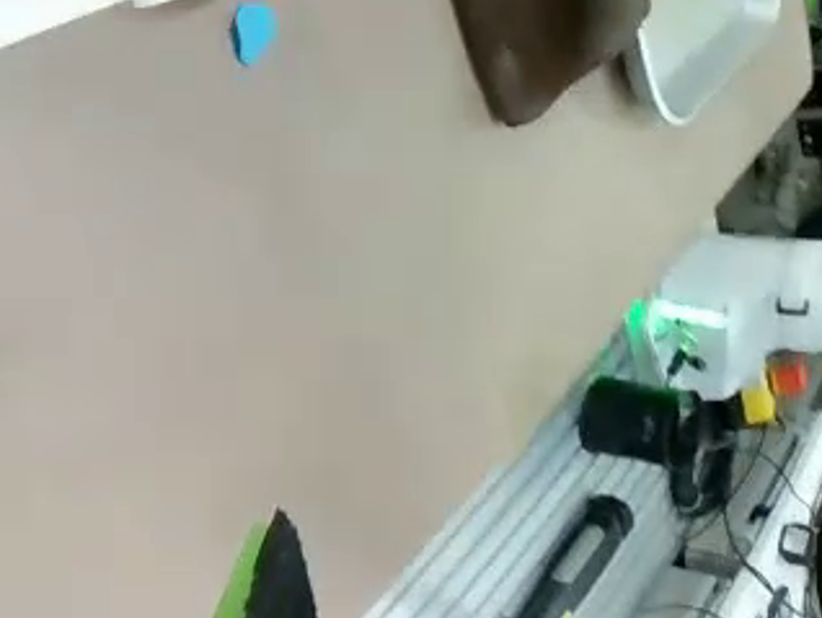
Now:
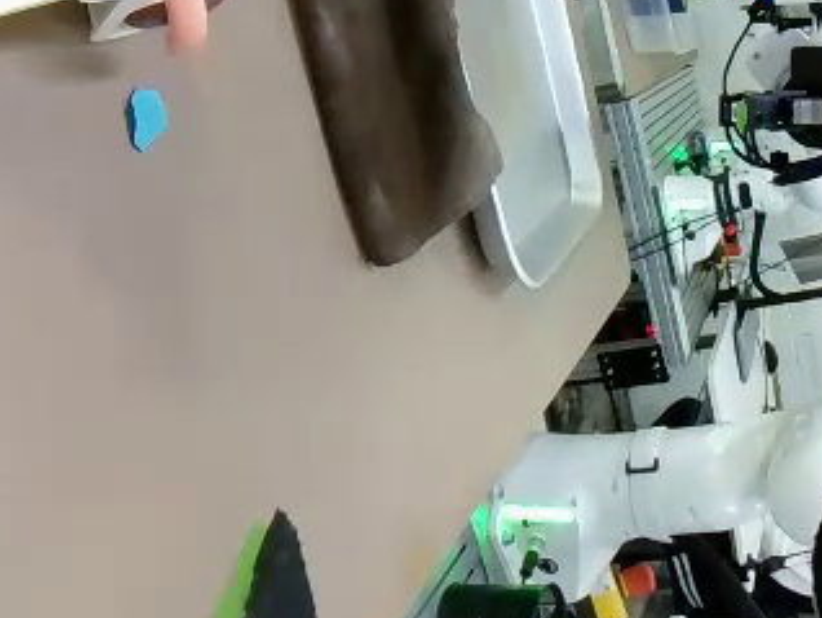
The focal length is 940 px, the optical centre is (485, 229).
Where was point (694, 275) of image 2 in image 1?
out of view
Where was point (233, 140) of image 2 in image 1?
[349, 31]
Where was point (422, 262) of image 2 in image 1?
[558, 111]
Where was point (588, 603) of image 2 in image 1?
[737, 399]
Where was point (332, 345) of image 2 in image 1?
[453, 208]
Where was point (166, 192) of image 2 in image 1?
[275, 99]
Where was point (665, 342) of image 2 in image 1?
out of view
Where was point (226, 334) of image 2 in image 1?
[338, 220]
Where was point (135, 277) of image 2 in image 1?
[244, 187]
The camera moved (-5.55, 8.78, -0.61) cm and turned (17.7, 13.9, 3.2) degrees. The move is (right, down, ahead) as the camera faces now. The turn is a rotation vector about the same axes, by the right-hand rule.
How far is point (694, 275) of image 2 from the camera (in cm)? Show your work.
Match in image 1: out of view, so can't triangulate
Depth by eye: about 211.7 cm
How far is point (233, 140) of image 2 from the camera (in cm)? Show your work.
Match in image 1: (349, 31)
Lens distortion: small
Without the rotation = (349, 31) rotated by (-17.7, -13.9, -3.2) degrees = (102, 337)
Shift in y = 337 - 140 = 197 px
Pixels from centre = 337 - 229 = 108 px
Depth = (focal length * move down - pixels from centre * move ahead) / shift = (940 * 8.78 - 108 * (-0.61)) / 197 = (8253.2 - (-65.88)) / 197 = 8319.08 / 197 = 42.2 cm
